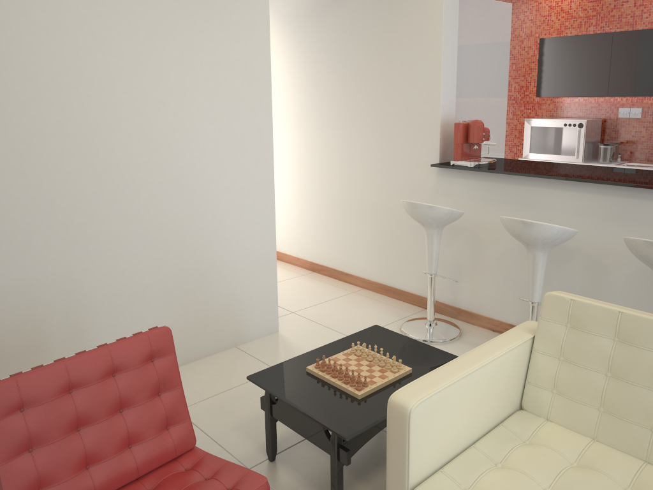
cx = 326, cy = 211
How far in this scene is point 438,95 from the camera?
427 cm

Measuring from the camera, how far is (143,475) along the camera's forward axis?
2.13 meters

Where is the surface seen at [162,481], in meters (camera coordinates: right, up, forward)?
(-0.61, -1.00, 2.09)

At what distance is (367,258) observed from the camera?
5.08 metres

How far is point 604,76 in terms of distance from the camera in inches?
236

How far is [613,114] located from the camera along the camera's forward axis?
6301 mm

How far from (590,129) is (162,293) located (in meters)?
4.94

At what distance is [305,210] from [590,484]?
4.02 m

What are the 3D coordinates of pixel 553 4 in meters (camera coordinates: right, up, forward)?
(2.66, 2.43, 6.63)

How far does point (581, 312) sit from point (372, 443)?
127 centimetres

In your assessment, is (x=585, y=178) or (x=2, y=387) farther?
(x=585, y=178)

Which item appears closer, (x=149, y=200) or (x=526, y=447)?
(x=526, y=447)

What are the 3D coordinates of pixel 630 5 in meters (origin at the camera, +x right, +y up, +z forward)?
(3.24, 2.20, 6.02)

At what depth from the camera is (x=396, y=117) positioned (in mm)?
4600

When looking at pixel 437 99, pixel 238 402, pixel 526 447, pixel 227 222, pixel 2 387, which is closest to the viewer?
pixel 2 387

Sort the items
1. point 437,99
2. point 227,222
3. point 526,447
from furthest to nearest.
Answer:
point 437,99 → point 227,222 → point 526,447

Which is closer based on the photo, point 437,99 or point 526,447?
point 526,447

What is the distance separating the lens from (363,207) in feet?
16.5

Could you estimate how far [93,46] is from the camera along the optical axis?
305 centimetres

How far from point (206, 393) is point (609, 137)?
5.29 meters

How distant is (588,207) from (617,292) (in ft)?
1.80

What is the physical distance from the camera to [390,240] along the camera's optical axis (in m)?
4.84

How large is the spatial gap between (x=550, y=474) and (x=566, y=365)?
450mm
